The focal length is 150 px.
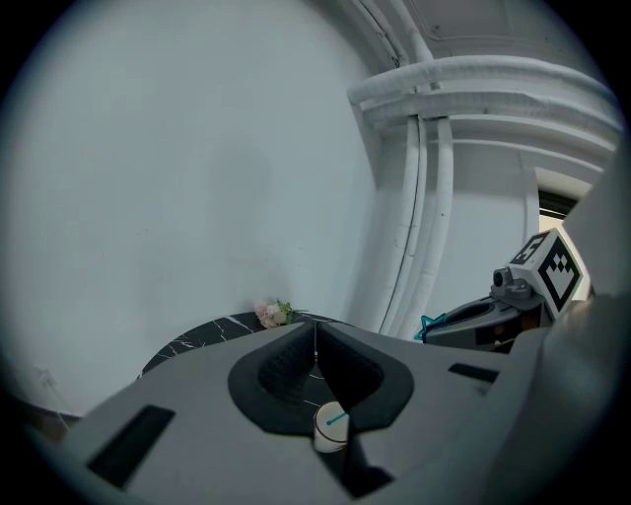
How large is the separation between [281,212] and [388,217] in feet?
2.808

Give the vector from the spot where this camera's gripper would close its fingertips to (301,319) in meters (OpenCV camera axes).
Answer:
(-0.071, 0.256, 0.530)

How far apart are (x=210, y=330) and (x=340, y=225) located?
823 millimetres

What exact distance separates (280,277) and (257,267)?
0.127 m

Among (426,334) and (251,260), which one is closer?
(426,334)

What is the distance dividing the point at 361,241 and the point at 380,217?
253mm

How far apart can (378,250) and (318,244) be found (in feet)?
1.870

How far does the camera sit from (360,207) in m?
1.009

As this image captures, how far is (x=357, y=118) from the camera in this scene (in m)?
0.808

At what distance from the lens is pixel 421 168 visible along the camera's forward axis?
2.311ft

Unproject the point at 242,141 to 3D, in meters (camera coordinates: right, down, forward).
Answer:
(-0.257, -0.385, 0.424)

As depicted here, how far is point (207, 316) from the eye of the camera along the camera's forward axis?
46.3 cm

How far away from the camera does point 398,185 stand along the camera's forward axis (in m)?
1.025

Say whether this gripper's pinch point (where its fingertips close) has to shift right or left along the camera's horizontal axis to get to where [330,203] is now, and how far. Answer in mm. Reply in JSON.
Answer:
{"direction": "right", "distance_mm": 78}

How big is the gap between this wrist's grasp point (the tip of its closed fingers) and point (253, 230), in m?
0.509

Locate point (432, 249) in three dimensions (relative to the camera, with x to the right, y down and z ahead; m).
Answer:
(0.605, -0.010, 0.656)

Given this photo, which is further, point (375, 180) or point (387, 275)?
point (375, 180)

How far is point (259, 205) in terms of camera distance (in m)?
0.534

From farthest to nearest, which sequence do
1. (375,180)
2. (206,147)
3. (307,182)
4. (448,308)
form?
(375,180)
(448,308)
(307,182)
(206,147)

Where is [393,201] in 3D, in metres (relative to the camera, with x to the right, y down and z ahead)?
(0.611, -0.384, 1.050)

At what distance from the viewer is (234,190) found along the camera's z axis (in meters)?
0.456

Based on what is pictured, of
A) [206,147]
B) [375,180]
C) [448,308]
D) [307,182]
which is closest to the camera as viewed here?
[206,147]

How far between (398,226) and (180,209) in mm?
1000

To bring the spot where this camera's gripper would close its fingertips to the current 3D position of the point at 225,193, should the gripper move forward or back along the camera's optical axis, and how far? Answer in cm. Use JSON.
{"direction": "forward", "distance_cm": 32.8}

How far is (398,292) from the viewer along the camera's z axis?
77.1 cm

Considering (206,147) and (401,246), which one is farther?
(401,246)

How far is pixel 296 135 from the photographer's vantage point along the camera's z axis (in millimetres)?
560
